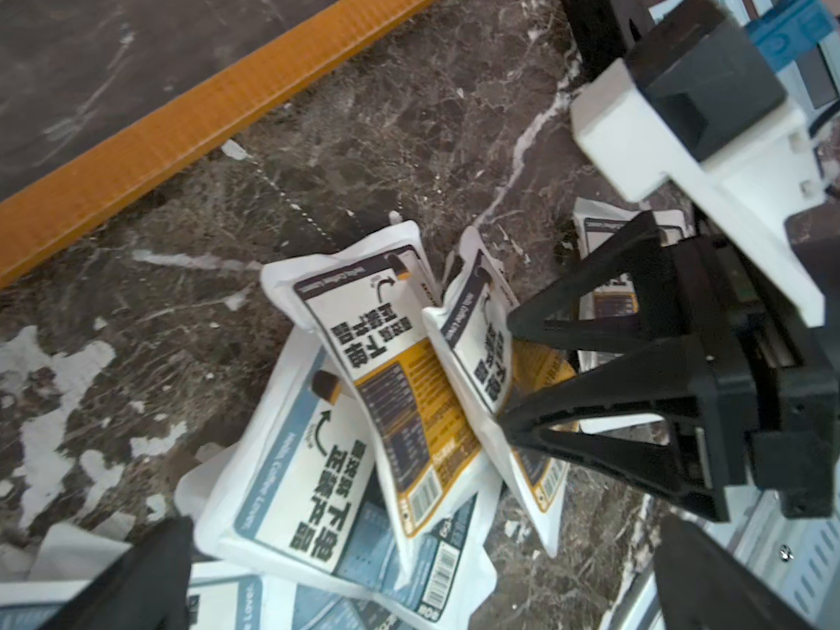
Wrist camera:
Seen from the wrist camera, the blue pouches at (296, 477) are offset from the fingertips by 0.04 meters to the left.
The fingertips would draw level with the blue pouches at (296, 477) after a forward move of 0.05 meters.
